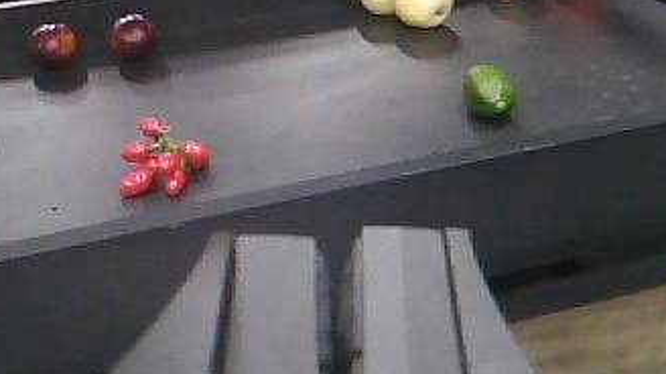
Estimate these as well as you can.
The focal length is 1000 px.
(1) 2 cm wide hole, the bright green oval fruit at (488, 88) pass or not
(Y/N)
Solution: N
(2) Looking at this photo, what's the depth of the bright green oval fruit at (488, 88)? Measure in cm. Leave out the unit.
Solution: 105.5
